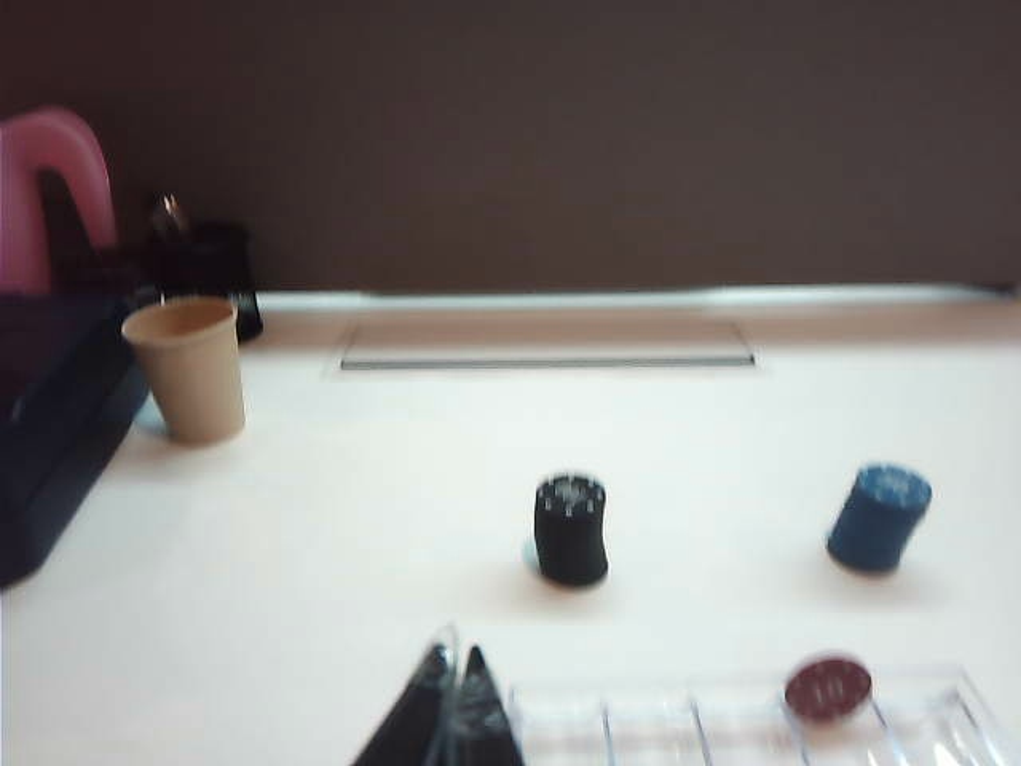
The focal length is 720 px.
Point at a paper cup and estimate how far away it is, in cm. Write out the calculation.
Location: (185, 367)
Opposite edges: (178, 298), (187, 444)
Size in pixels = sqrt((187 - 178)^2 + (444 - 298)^2) = 146 px
Physical size ≈ 10.8 cm
Depth = focal length * physical size / size in pixels = 720 * 10.8 / 146 = 53.3 cm
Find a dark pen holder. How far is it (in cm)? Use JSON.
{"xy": [208, 264], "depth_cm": 64.7}
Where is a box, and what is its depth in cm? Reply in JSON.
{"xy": [638, 725], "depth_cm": 32.6}
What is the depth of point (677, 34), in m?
0.618
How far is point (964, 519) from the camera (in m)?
0.450
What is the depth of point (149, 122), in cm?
65.8
